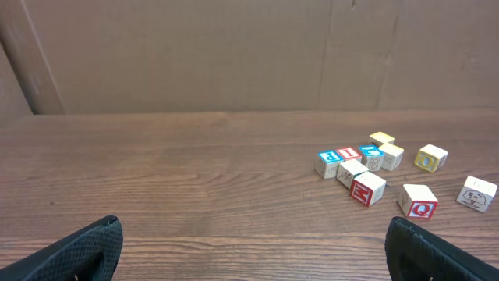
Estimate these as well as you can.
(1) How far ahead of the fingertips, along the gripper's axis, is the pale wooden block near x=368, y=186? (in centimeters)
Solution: approx. 20.0 cm
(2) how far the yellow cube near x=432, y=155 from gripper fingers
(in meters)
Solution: approx. 0.412 m
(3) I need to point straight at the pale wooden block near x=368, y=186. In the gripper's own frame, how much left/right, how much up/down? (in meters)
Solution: 0.154 m to the right / 0.125 m down
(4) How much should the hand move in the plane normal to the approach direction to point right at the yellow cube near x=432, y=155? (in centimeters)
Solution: 28.4 cm to the right / 12.1 cm down
